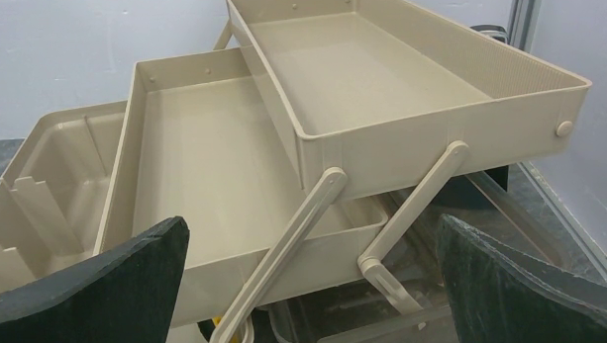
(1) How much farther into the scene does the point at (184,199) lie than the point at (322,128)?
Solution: The difference in camera distance, the point at (184,199) minus the point at (322,128), is 4.5 cm.
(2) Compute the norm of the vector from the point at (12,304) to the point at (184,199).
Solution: A string stretched from the point at (12,304) to the point at (184,199) would measure 27.5 cm.
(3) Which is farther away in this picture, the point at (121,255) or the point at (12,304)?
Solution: Of the point at (121,255) and the point at (12,304), the more distant from the viewpoint is the point at (121,255).
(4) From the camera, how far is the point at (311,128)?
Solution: The camera is separated from the point at (311,128) by 30.3 cm.
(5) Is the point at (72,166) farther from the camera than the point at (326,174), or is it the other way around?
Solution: Of the pair the point at (72,166) and the point at (326,174), the one farther out is the point at (72,166).
